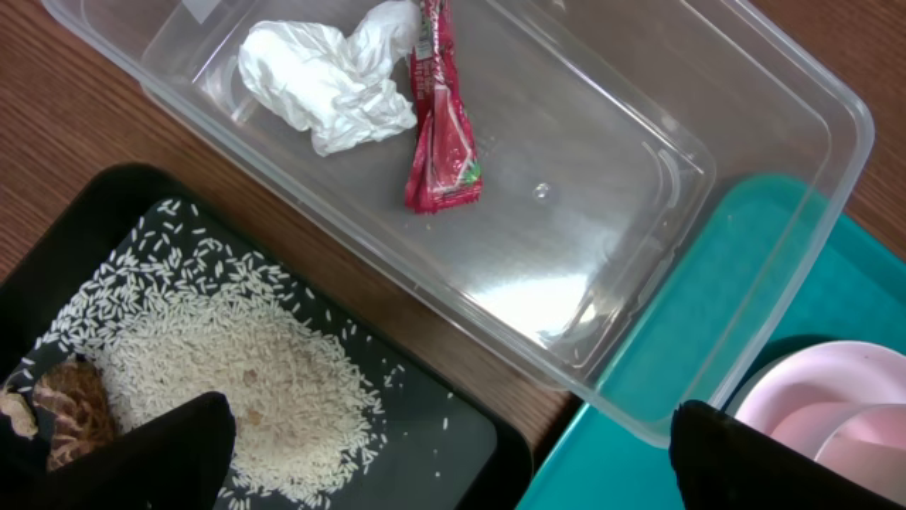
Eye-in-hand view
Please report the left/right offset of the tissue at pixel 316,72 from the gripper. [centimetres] 6.6 centimetres to the left, roughly.
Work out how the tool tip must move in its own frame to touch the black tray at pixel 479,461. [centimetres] Shift 1.5 centimetres to the right, 16.2 centimetres down and 12.5 centimetres forward.
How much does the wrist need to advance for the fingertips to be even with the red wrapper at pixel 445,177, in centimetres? About 17.9 centimetres.
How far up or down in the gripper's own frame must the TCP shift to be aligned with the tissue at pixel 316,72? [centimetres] The up/down move of the end effector in its own frame that lines it up with the tissue at pixel 316,72 is 5.5 centimetres up.
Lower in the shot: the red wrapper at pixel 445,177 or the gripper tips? The gripper tips are lower in the shot.
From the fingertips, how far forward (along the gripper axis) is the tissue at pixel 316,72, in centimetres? 16.5 centimetres or so.
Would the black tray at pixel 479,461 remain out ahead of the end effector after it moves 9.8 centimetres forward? yes
